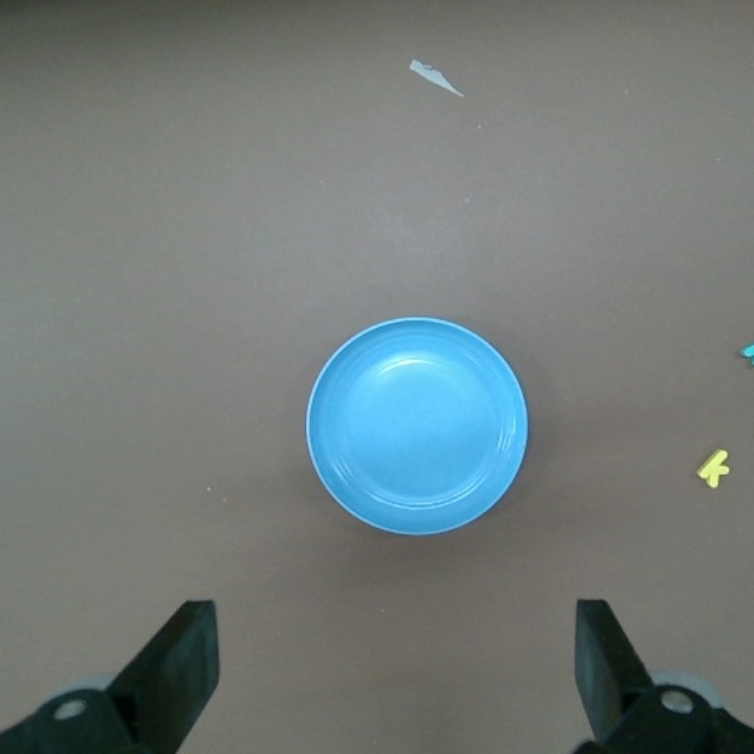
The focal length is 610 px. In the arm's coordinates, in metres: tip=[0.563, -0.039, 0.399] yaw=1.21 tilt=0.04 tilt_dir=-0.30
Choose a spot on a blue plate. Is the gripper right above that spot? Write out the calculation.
Blue plate: pixel (417, 415)
Going straight down, the gripper lands at: (424, 396)
Gap right in the picture ≈ -0.008 m
Gap up in the picture ≈ -0.018 m
Picture right, in the arm's axes = (cos(yaw), sin(yaw)) = (cos(1.21), sin(1.21)) = (0.353, 0.936)
Picture up, in the arm's axes = (-sin(yaw), cos(yaw)) = (-0.936, 0.353)
Move = gap right × picture right + gap up × picture up = -0.008 × (0.353, 0.936) + (-0.018) × (-0.936, 0.353) = (0.014, -0.014) m
Target = tip + move = (0.563, -0.039) + (0.014, -0.014) = (0.577, -0.053) m
Length of the move = √(0.014² + (-0.014)²) = 0.01980 m
Lined up (within 0.02 m)? 0.01980 < 0.02, so yes
